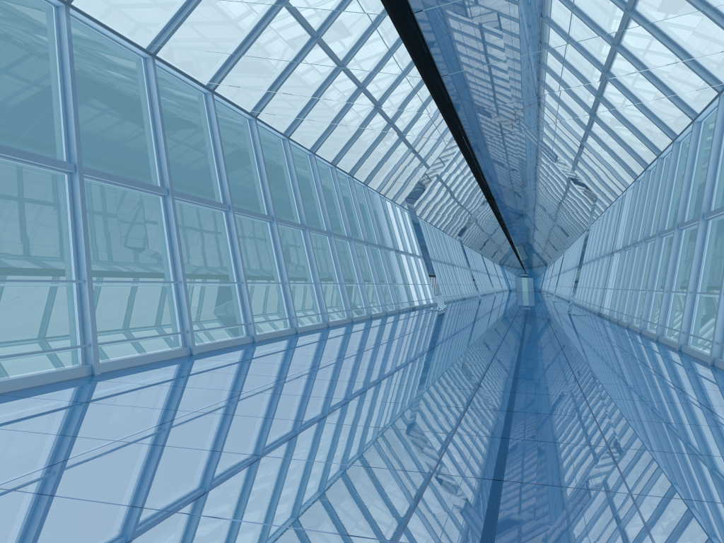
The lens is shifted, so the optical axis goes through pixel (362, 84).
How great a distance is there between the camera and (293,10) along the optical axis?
6.47 m

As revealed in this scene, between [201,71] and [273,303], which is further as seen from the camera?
[273,303]

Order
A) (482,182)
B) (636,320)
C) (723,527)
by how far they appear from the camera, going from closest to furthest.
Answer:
(723,527) → (482,182) → (636,320)

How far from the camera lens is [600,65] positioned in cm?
847

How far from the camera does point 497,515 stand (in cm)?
272

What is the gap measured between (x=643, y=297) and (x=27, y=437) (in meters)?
24.8

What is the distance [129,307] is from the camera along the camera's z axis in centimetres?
3813

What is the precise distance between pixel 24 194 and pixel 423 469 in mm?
50119

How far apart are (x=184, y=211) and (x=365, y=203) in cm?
1147

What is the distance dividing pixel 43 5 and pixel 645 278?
4969 cm

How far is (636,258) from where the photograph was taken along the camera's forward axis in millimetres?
26807

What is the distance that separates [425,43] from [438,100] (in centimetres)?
237

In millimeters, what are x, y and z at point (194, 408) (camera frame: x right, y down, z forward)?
(-1345, 2602, 4816)

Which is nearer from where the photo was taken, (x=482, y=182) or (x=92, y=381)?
(x=92, y=381)

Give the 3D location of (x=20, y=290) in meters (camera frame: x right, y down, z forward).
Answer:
(-24.50, 14.74, 42.99)

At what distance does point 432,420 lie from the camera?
4.58 meters

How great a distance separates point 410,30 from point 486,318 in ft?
47.4

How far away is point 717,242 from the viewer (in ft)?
69.8

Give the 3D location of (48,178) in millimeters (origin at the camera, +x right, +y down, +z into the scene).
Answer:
(-23872, 7123, 45573)

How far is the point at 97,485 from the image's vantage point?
9.83 feet

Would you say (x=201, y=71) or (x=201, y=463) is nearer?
(x=201, y=463)

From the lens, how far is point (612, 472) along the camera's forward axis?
3384 mm

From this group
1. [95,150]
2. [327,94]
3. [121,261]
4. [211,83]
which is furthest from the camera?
[95,150]
